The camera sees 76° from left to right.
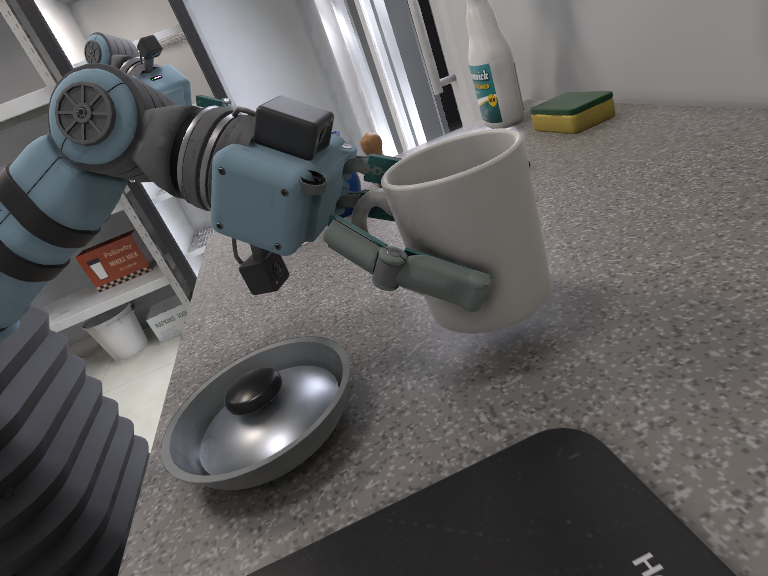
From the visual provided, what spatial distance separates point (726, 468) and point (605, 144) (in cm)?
44.1

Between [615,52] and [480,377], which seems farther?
[615,52]

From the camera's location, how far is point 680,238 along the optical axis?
1.109ft

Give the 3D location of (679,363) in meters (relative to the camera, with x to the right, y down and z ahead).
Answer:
(0.147, 0.038, 0.244)

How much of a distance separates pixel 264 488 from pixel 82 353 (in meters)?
3.476

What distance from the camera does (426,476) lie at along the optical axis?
238 mm

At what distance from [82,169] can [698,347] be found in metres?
0.362

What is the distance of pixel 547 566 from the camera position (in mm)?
165

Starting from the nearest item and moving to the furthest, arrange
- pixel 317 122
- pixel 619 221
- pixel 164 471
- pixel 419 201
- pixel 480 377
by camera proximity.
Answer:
pixel 419 201 < pixel 317 122 < pixel 480 377 < pixel 164 471 < pixel 619 221

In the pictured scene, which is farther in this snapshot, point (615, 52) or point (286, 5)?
point (286, 5)

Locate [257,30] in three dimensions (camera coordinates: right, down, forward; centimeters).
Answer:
(-71.4, -145.3, 276.4)

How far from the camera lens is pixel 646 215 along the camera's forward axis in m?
0.381

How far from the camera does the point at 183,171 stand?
0.278 meters

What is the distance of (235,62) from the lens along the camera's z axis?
9.170 ft

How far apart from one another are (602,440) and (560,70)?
709 mm

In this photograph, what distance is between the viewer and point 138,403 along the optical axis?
236.0cm

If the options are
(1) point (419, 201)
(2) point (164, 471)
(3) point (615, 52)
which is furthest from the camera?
(3) point (615, 52)

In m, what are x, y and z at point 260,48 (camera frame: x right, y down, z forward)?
(-0.706, -1.370, 2.801)

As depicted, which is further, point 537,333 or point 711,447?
point 537,333

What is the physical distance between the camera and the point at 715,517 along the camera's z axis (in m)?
0.177

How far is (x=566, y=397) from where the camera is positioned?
0.250 m

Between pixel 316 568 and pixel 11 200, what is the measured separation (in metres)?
0.276

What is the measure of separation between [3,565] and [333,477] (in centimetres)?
52.0
